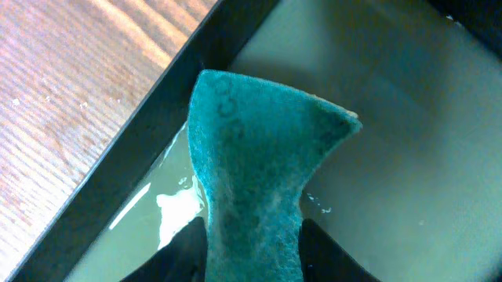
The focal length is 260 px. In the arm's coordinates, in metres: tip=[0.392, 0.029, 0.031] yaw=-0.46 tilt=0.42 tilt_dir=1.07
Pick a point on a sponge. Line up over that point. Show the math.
Sponge: pixel (259, 157)
Going straight down, the gripper lands at: (250, 231)
Gap right in the picture ≈ 0.003 m
Gap up in the picture ≈ 0.028 m
Picture right, in the arm's axes = (cos(yaw), sin(yaw)) = (cos(-0.46), sin(-0.46)) = (0.896, -0.444)
Picture up, in the arm's axes = (-sin(yaw), cos(yaw)) = (0.444, 0.896)
Move = gap right · picture right + gap up · picture up = 0.003 · (0.896, -0.444) + 0.028 · (0.444, 0.896) = (0.015, 0.024) m
New position = tip + move = (0.392, 0.029) + (0.015, 0.024) = (0.407, 0.053) m
Length of the move = √(0.015² + 0.024²) = 0.028 m
Already lined up (within 0.02 m)? 0.028 ≥ 0.02, so no
